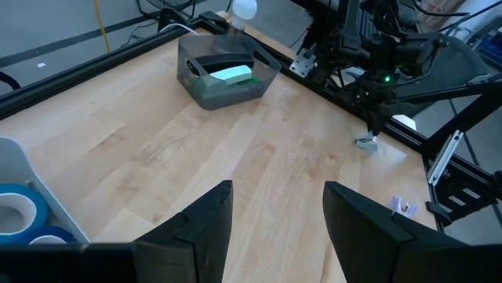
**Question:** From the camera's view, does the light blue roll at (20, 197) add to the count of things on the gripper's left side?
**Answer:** yes

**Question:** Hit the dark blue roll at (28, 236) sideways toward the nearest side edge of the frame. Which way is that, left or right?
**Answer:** left

